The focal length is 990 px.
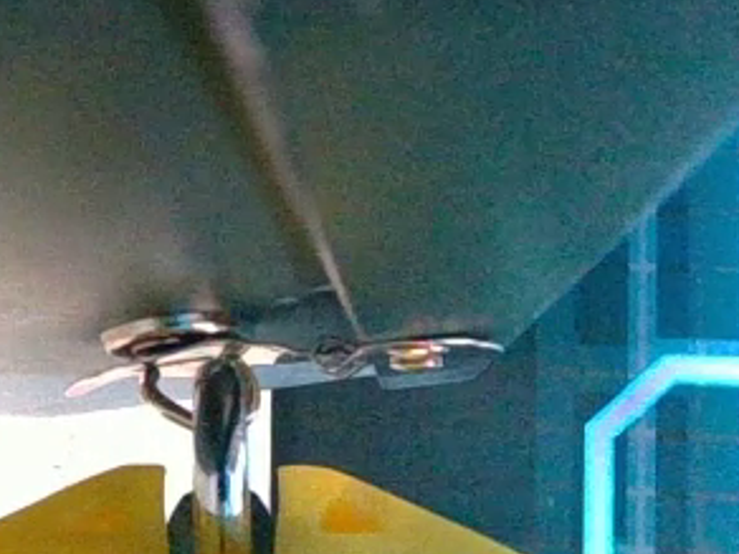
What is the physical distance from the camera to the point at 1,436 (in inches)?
8.06

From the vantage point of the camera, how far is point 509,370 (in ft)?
2.264

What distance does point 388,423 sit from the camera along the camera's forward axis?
27.41 inches

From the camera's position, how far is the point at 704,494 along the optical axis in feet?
2.248

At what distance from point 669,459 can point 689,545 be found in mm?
55

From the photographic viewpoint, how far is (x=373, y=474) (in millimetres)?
699

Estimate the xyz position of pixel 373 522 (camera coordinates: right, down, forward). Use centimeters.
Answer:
(0.0, 1.9, 8.2)

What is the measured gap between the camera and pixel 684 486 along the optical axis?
0.686m

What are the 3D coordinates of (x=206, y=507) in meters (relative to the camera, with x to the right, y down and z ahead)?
(-0.013, 0.018, 0.078)

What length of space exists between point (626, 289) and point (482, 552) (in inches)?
24.57

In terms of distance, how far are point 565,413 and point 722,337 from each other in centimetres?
11.0

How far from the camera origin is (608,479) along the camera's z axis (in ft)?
2.262

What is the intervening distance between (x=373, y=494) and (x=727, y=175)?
0.634 metres

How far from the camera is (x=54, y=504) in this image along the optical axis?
8.1 centimetres

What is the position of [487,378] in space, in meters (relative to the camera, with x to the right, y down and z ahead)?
(0.076, 0.066, 0.691)

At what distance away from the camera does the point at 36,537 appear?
7.5cm
